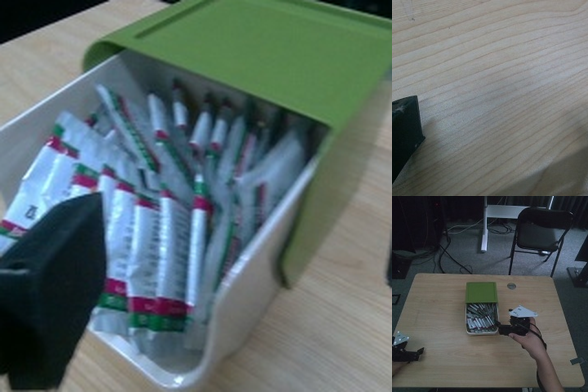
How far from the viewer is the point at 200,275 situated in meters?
0.168

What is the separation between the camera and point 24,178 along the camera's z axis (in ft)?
0.650

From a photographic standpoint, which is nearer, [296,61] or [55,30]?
[296,61]

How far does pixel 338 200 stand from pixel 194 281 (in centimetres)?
12.5

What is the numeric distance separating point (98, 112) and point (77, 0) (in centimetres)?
98.4

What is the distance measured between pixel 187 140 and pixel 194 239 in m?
0.059

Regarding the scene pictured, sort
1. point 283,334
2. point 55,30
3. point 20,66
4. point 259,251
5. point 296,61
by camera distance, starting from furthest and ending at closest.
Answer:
point 55,30, point 20,66, point 283,334, point 296,61, point 259,251

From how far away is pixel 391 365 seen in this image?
0.219m

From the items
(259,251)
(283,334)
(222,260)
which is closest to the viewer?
(259,251)

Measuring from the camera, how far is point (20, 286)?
0.064 metres

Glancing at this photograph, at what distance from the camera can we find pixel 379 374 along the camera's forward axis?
21.6cm

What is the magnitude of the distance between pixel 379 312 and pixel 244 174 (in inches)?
5.43

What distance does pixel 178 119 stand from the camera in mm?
223

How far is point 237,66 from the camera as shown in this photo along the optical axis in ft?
0.656

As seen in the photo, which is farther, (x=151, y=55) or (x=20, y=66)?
(x=20, y=66)

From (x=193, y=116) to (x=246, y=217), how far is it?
97mm

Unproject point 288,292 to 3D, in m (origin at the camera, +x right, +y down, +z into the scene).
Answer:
(0.059, 0.062, 0.253)

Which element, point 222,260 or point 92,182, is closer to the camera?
point 222,260

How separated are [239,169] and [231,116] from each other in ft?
0.138

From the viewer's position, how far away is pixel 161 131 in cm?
21.6

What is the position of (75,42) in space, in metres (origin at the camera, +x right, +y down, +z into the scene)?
(-0.149, -0.190, 0.501)

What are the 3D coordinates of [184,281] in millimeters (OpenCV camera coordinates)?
(-5, 37, 171)

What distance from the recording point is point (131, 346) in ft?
0.572
